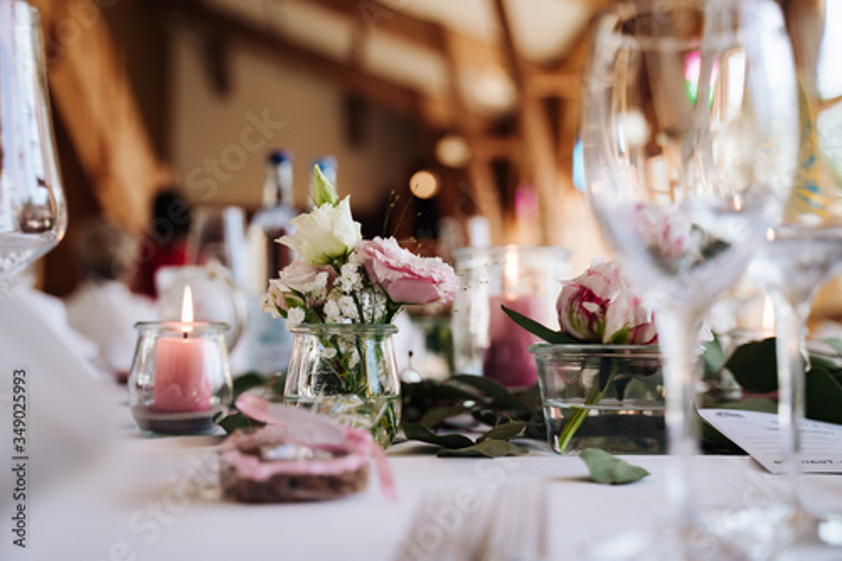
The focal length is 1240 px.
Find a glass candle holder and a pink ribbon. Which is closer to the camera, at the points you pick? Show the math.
Glass candle holder: pixel (514, 292), depth ≈ 107.1 cm
Pink ribbon: pixel (315, 432), depth ≈ 67.2 cm
Compare the depths: 67.2 < 107.1
Answer: pink ribbon
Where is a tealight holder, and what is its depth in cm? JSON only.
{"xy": [179, 376], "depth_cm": 89.3}
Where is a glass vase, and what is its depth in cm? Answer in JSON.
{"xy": [602, 398], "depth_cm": 80.2}
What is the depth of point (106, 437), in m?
0.670
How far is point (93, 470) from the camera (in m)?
0.669
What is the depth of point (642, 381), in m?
0.798
